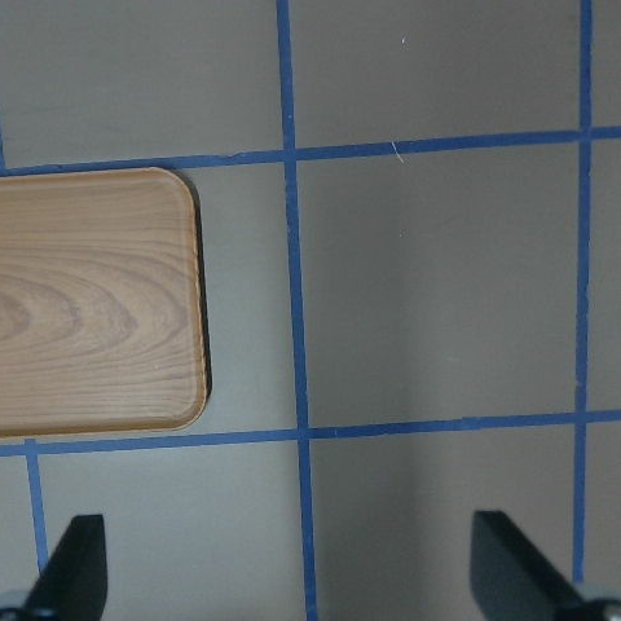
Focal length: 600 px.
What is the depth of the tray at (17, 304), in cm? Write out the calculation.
Physical span ≈ 22.2 cm
Opposite edges: (10, 179), (26, 435)
Apparent span = √((26 - 10)² + (435 - 179)²) = 256 px
Distance from the camera = focal length × physical span / apparent span = 600 × 22.2 / 256 = 52.0 cm
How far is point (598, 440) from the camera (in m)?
0.520
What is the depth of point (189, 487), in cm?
53.3
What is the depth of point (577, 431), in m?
0.520
